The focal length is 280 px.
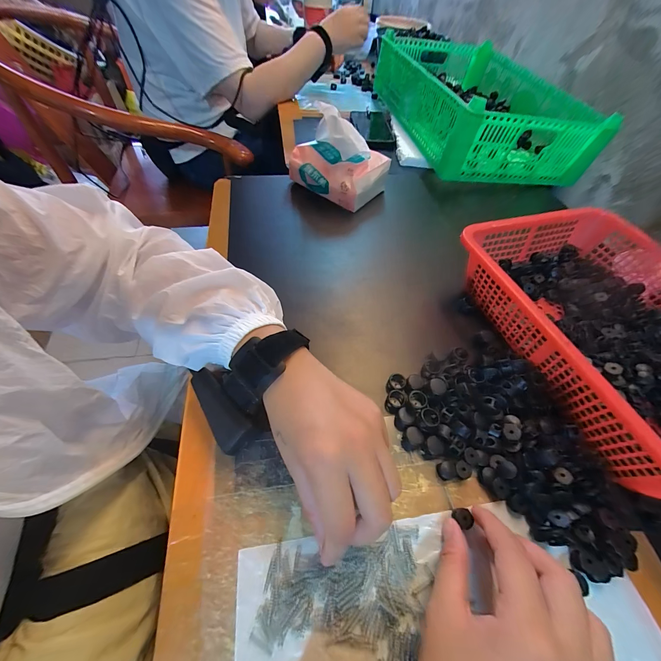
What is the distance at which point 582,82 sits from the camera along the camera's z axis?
0.56m

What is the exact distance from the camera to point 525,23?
0.68 m

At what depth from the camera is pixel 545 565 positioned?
0.17 meters

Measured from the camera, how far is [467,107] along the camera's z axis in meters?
0.41

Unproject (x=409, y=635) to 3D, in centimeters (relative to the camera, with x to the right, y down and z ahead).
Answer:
(4.9, 19.1, 17.6)

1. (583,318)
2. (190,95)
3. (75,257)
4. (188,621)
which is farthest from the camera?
(190,95)

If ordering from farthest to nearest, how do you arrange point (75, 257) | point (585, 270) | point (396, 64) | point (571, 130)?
1. point (396, 64)
2. point (571, 130)
3. point (585, 270)
4. point (75, 257)

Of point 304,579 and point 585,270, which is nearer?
point 304,579

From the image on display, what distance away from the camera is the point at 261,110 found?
2.223 ft

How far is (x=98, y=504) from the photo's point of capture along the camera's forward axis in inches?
11.11

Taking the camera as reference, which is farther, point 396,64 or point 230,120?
point 230,120

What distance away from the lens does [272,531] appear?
0.20m

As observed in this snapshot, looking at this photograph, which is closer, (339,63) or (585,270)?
(585,270)

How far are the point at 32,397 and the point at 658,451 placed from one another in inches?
17.25

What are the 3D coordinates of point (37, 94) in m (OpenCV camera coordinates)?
(-0.567, -0.457, 0.545)

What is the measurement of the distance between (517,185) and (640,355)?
0.37 m

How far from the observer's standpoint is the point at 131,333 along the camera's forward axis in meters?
0.30

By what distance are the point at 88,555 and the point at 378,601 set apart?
264 millimetres

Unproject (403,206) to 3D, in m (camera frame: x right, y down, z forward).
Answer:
(0.121, -0.205, 0.469)

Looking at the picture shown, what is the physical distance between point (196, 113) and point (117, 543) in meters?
0.93

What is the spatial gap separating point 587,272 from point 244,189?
1.681ft

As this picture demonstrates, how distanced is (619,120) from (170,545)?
0.81 meters

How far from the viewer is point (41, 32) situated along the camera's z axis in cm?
112.7
